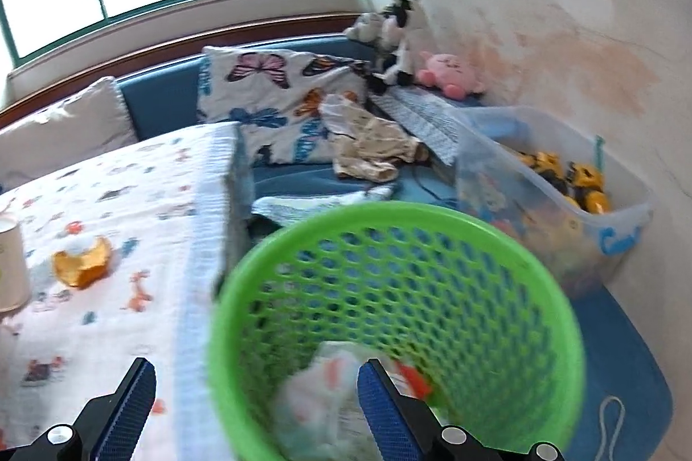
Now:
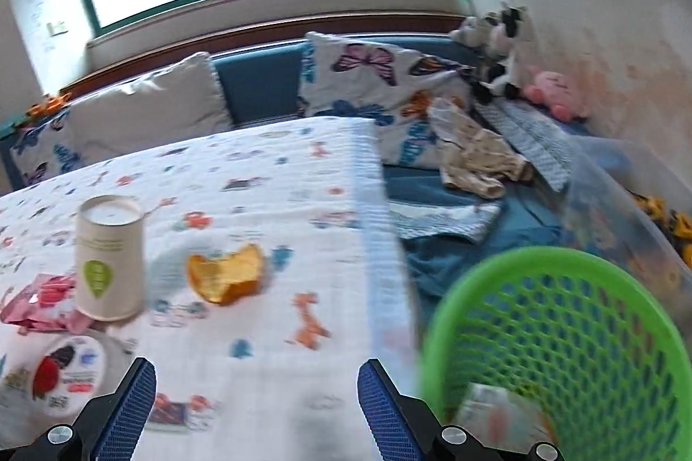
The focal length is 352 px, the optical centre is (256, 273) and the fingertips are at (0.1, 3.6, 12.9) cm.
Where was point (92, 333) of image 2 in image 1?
out of view
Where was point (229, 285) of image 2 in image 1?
[81, 271]
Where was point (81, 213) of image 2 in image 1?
out of view
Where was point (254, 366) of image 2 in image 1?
[96, 329]
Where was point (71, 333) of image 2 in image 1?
out of view
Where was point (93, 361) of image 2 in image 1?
out of view
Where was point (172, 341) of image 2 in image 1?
[45, 320]
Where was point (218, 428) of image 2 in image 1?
[69, 378]
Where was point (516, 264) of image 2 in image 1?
[332, 221]
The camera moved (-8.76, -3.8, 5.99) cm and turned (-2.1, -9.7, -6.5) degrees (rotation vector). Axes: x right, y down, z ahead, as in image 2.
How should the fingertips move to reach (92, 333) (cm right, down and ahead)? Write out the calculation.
Same point in image 1: out of view, so can't triangulate
Depth by eye: about 25.8 cm
Right of the camera: about -13.2 cm
Down from the camera: about 4.8 cm
From the fingertips = (right, down, depth) - fingertips = (-13.2, 4.8, 25.8) - (0.1, 3.6, 12.9) = (-13.3, 1.2, 12.9) cm
If I closed now, would that point be between the fingertips? no
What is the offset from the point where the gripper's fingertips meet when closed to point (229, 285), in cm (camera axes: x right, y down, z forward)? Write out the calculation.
Same point in image 1: (81, 271)
Lens distortion: too large to triangulate
Depth by eye: about 26.5 cm
Right of the camera = (x - centre x) * depth / focal length = (229 - 256) * 26.5 / 352 = -2.0 cm
Down from the camera = (y - centre y) * depth / focal length = (285 - 273) * 26.5 / 352 = 0.9 cm
From the fingertips = (right, down, depth) - fingertips = (-2.0, 0.9, 26.5) - (0.1, 3.6, 12.9) = (-2.1, -2.7, 13.6) cm
If I closed now, would that point be between the fingertips? no
